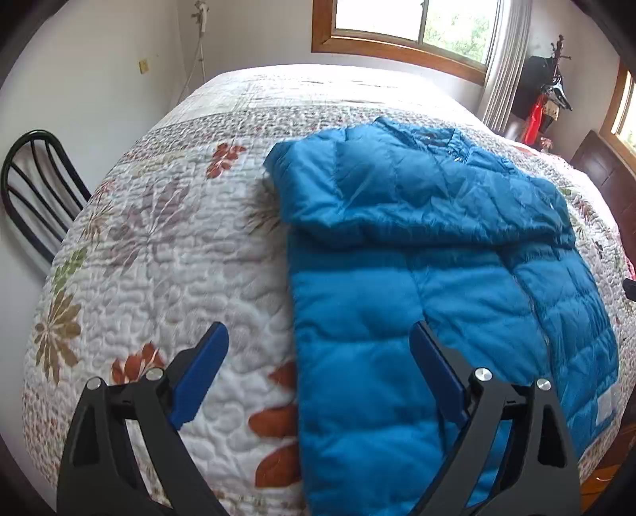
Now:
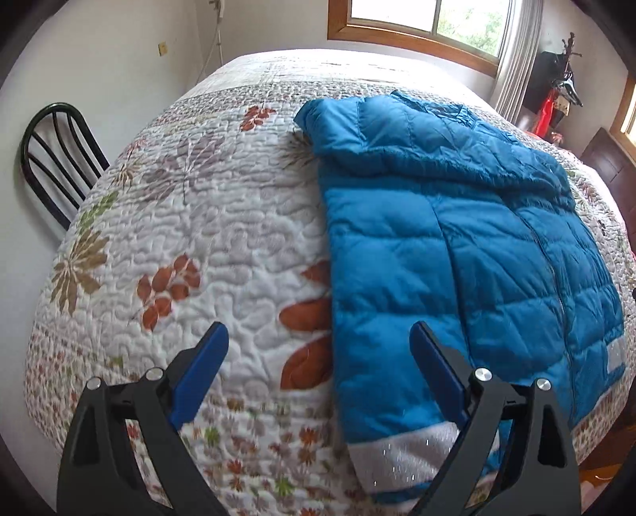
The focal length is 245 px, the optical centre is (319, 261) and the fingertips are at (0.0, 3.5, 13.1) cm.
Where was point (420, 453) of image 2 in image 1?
out of view
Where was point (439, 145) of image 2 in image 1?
[429, 195]
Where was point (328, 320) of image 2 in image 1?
[297, 428]
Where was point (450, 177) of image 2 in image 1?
[441, 241]
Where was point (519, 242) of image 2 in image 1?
[514, 321]
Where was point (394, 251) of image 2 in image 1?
[369, 359]
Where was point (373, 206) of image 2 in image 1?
[347, 300]
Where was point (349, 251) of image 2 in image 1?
[317, 364]
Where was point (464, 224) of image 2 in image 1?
[454, 310]
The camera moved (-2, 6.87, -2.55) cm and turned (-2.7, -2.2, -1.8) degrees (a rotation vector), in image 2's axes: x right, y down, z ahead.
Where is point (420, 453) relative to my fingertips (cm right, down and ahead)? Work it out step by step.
In image 1: out of view, so can't triangulate
Estimated depth ≈ 9.5 cm
Right of the camera ≈ 5.6 cm
Down from the camera ≈ 10.7 cm
From the fingertips = (right, down, depth) - fingertips = (5.6, 10.7, 9.5) - (0.0, 3.5, 13.1) = (5.6, 7.2, -3.6) cm
Would closing now pinch that exact spot? no
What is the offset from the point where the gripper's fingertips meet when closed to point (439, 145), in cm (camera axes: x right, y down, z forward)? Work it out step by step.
In image 1: (429, 195)
Lens distortion: too large to triangulate
Estimated depth ≈ 25.4 cm
Right of the camera ≈ 14.9 cm
Down from the camera ≈ -14.5 cm
From the fingertips = (right, down, depth) - fingertips = (14.9, -14.5, 25.4) - (0.0, 3.5, 13.1) = (14.9, -18.0, 12.3) cm
Would closing now pinch that exact spot? no
